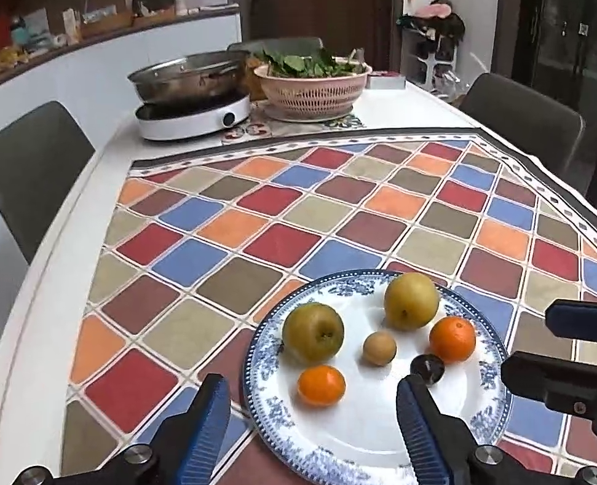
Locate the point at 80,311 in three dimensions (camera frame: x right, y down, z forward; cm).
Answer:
(-24.0, 7.0, 36.2)

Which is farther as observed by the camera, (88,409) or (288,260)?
(288,260)

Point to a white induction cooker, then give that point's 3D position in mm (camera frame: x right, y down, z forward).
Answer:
(193,115), at (-200, -245, 678)

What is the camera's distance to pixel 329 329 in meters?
0.28

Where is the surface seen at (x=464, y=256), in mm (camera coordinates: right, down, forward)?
(191, 12, 406)

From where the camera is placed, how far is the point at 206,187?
22.11 inches

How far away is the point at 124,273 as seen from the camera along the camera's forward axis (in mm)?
410

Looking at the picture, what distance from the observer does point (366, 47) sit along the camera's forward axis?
2236mm

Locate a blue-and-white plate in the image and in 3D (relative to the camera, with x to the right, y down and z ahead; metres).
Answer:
(355, 453), at (0.039, 0.145, 0.229)

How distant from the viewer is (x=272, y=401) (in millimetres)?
264

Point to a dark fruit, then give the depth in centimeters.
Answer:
[428, 366], 26.6 centimeters

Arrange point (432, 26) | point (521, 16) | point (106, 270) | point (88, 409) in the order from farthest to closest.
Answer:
1. point (432, 26)
2. point (521, 16)
3. point (106, 270)
4. point (88, 409)

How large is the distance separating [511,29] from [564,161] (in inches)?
53.85

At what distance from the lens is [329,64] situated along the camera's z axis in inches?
31.98

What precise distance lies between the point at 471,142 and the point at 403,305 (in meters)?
0.54

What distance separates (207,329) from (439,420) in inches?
10.94

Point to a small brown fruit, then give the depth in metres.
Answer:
(379, 349), 0.285 metres

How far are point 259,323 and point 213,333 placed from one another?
4.5 cm

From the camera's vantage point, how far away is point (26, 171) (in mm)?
657

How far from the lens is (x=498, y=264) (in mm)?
393

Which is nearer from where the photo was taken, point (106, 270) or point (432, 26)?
point (106, 270)
